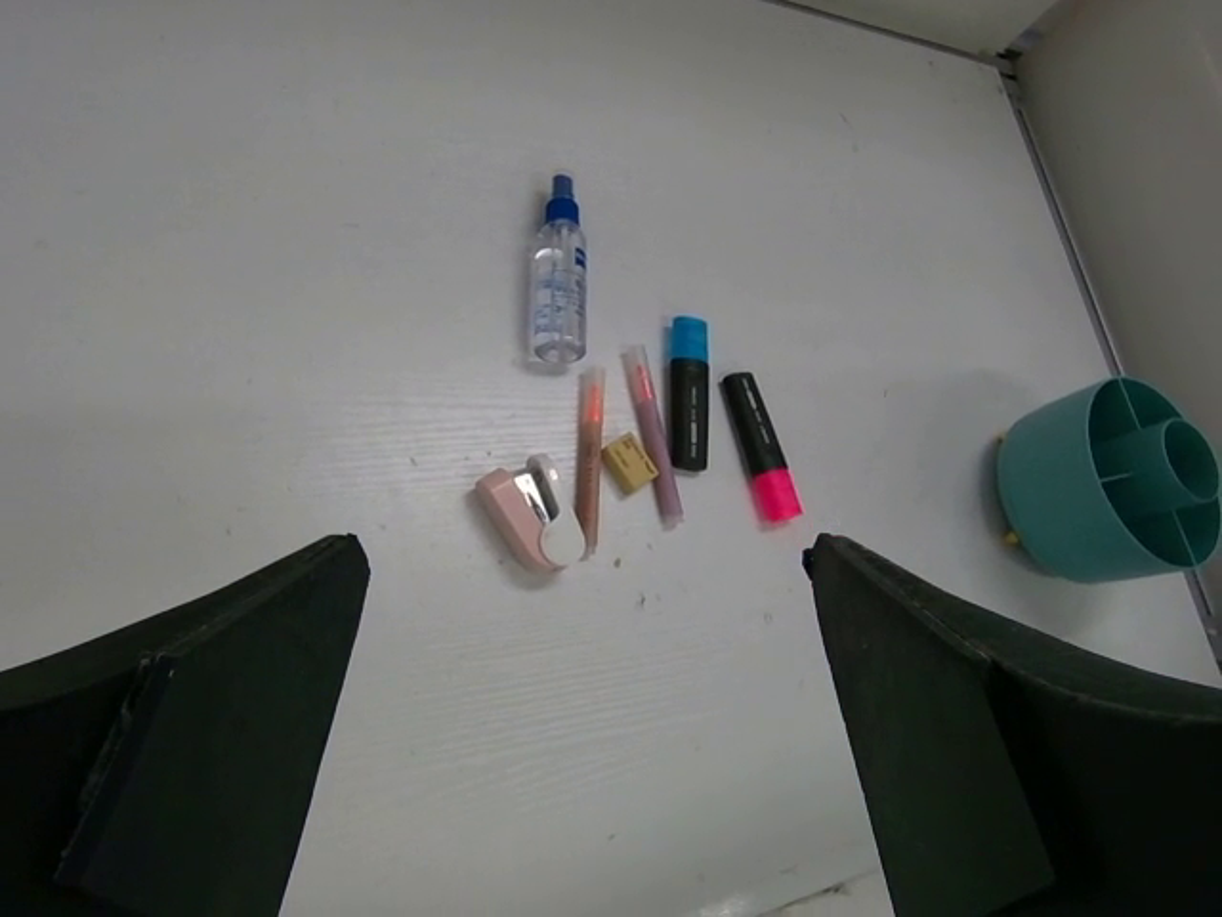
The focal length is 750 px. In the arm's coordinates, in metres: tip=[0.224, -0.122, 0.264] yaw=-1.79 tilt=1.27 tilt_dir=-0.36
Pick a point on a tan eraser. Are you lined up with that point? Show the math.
Tan eraser: pixel (631, 467)
Where the gripper would land if lowered straight down: (398, 668)
Gap right in the image ≈ 0.125 m
Gap up in the image ≈ 0.121 m
Image right, in the arm's axes = (cos(yaw), sin(yaw)) = (cos(-1.79), sin(-1.79)) = (-0.217, -0.976)
Image up, in the arm's axes = (-sin(yaw), cos(yaw)) = (0.976, -0.217)
Move = gap right × image right + gap up × image up = 0.125 × (-0.217, -0.976) + 0.121 × (0.976, -0.217) = (0.091, -0.148) m
Goal = tip + move = (0.224, -0.122) + (0.091, -0.148) = (0.315, -0.270) m
Length of the move = √(0.091² + (-0.148)²) = 0.174 m
Lined up (within 0.02 m)? 0.174 ≥ 0.02, so no
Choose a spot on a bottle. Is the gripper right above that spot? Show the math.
Bottle: pixel (558, 266)
Where the gripper would land if lowered straight down: (398, 668)
Gap right in the image ≈ 0.068 m
Gap up in the image ≈ 0.236 m
Image right, in the arm's axes = (cos(yaw), sin(yaw)) = (cos(-1.79), sin(-1.79)) = (-0.217, -0.976)
Image up, in the arm's axes = (-sin(yaw), cos(yaw)) = (0.976, -0.217)
Move = gap right × image right + gap up × image up = 0.068 × (-0.217, -0.976) + 0.236 × (0.976, -0.217) = (0.216, -0.118) m
Goal = tip + move = (0.224, -0.122) + (0.216, -0.118) = (0.440, -0.240) m
Length of the move = √(0.216² + (-0.118)²) = 0.246 m
Lined up (within 0.02 m)? 0.246 ≥ 0.02, so no
